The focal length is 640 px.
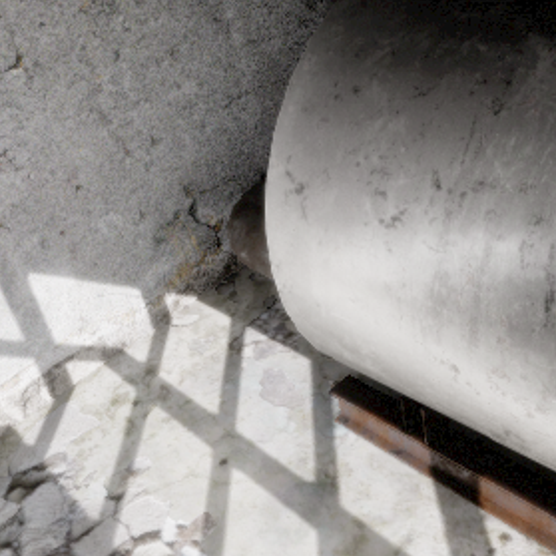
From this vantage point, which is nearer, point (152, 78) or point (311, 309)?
point (311, 309)

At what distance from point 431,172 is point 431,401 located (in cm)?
177

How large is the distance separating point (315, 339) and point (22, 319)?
322 cm

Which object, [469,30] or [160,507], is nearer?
[469,30]

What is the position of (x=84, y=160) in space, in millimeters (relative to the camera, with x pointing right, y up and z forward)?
(-2027, 1244, 6450)

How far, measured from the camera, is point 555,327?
10.8 ft

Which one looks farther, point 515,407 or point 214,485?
point 214,485

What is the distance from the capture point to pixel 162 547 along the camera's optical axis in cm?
539

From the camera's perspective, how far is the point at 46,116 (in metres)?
6.01

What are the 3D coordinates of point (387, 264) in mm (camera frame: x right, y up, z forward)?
(658, 107, 3945)

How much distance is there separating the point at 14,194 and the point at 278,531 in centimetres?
385

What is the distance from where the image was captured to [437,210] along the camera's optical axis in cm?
361

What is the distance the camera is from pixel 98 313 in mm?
7171

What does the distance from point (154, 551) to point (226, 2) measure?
18.5ft

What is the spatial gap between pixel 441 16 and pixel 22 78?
155 inches

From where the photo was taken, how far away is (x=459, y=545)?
16.4 feet

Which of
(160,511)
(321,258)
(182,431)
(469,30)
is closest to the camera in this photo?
(469,30)

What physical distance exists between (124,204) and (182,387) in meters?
2.08

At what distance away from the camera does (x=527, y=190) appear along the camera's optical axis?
3.25 m

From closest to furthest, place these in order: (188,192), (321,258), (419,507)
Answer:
(321,258) < (419,507) < (188,192)

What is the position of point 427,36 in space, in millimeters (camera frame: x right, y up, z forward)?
(911, 1490, 3804)

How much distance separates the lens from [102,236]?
689 centimetres

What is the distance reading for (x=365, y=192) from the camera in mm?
3938
